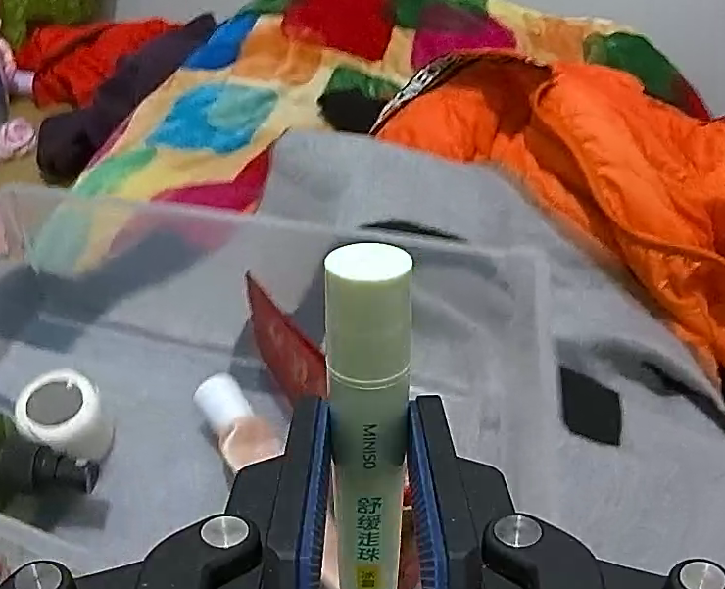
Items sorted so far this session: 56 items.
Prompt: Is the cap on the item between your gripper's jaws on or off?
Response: The cap is on.

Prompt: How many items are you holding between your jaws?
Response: I'm holding one item.

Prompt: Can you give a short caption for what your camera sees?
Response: Gripper holding a MINISO tube over a clear bin

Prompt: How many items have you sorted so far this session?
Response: I have sorted 56 items so far this session.

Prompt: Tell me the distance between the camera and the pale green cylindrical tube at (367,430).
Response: 11.5 cm.

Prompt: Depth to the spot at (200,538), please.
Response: 7.8 cm.

